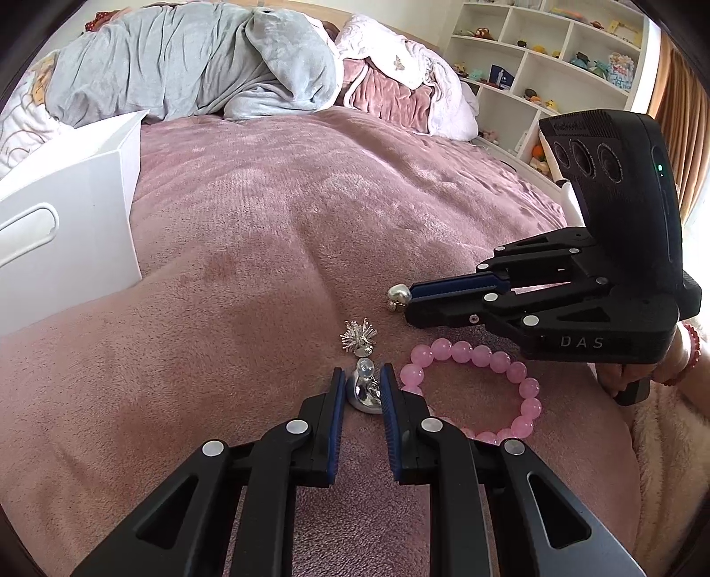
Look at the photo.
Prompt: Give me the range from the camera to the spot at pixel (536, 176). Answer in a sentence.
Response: The camera is separated from the spot at pixel (536, 176) by 34.8 inches.

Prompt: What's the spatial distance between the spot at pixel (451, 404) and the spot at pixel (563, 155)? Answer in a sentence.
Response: The distance separating the spot at pixel (451, 404) and the spot at pixel (563, 155) is roughly 6.1 inches.

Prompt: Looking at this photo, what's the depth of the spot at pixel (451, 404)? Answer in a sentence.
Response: Relative to the camera, the spot at pixel (451, 404) sits at a depth of 4.9 inches.

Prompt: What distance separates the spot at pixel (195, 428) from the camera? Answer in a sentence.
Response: The spot at pixel (195, 428) is at a depth of 3.6 inches.

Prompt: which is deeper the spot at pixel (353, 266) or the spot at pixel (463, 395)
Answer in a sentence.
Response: Of the spot at pixel (353, 266) and the spot at pixel (463, 395), the one farther from the camera is the spot at pixel (353, 266).

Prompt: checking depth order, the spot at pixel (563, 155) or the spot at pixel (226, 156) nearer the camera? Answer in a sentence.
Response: Of the two, the spot at pixel (563, 155) and the spot at pixel (226, 156), the one nearest the camera is the spot at pixel (563, 155).

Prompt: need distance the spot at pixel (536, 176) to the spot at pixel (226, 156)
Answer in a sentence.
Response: Measured point to point, the spot at pixel (536, 176) and the spot at pixel (226, 156) are 46.0 inches apart.

